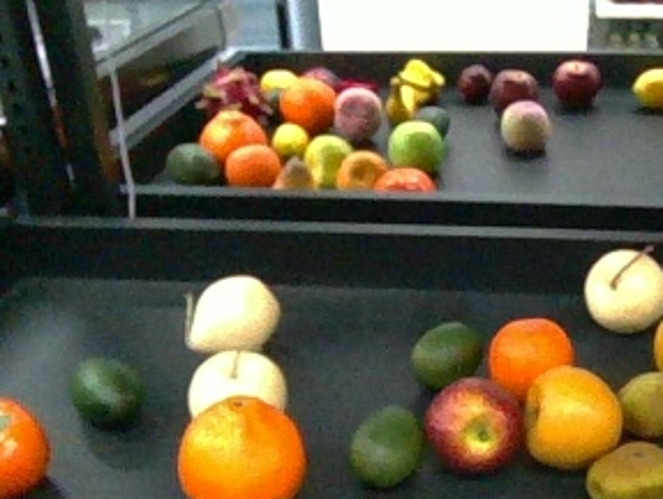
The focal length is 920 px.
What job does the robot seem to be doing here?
Probably sorting or picking fruit.
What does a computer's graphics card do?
It produces the images that are shown on the screen.
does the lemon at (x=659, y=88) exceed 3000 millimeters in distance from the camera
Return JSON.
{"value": false}
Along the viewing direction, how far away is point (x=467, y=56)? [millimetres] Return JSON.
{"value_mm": 1892}
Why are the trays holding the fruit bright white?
They're actually black.
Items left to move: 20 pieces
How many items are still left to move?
20 pieces.
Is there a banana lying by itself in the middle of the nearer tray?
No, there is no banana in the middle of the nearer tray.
